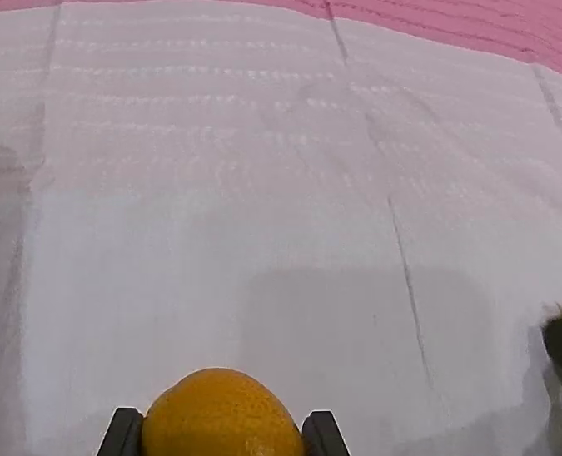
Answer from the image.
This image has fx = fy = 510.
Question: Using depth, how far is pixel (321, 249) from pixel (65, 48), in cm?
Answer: 16.3 centimetres

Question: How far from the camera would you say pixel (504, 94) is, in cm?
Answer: 28.4 centimetres

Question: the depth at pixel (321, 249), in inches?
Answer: 7.9 inches

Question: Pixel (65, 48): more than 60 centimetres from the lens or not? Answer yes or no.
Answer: no

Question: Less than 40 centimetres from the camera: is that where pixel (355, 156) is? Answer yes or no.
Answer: yes

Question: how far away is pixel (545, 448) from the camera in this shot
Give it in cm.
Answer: 17.6 centimetres

